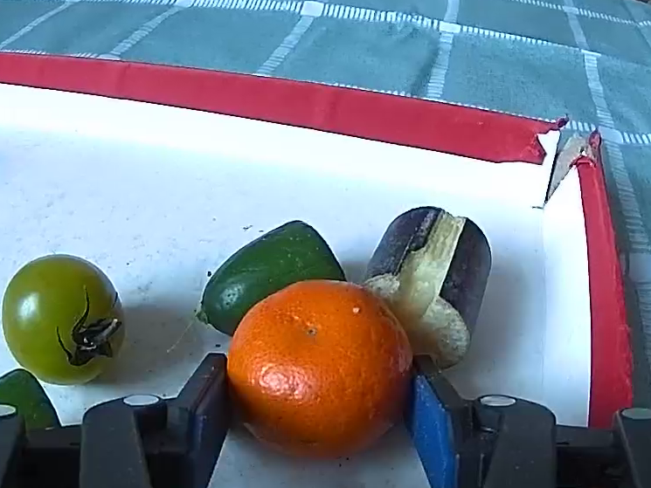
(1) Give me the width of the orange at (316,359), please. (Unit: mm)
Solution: Best guess: 39 mm.
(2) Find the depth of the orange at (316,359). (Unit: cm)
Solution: It's about 13.1 cm away.
